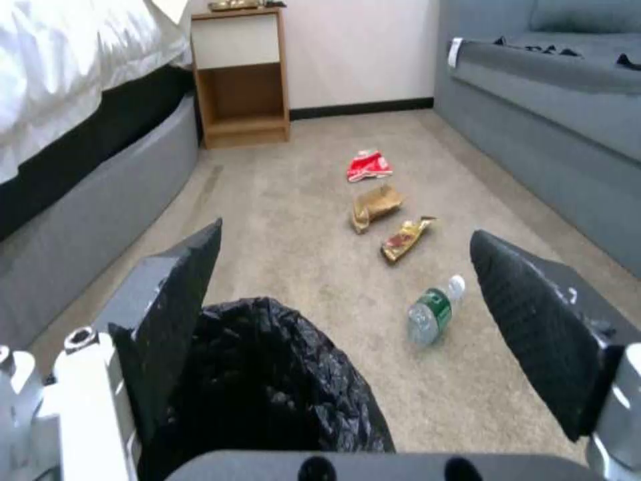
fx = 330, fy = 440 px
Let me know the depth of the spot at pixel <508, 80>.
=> Maybe 108.0 centimetres.
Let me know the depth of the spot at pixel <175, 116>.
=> Maybe 120.1 centimetres.
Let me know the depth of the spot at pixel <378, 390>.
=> Maybe 54.5 centimetres.
